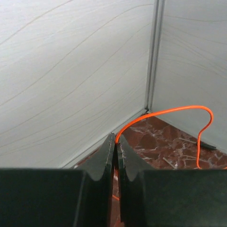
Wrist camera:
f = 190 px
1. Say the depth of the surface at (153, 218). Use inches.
1 inch, roughly.
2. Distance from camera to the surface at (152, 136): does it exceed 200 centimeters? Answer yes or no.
No
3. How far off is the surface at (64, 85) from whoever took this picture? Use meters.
The surface at (64, 85) sits about 0.53 meters away.
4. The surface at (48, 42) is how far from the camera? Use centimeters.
It's about 45 centimeters away.
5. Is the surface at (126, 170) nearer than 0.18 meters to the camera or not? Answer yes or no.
Yes
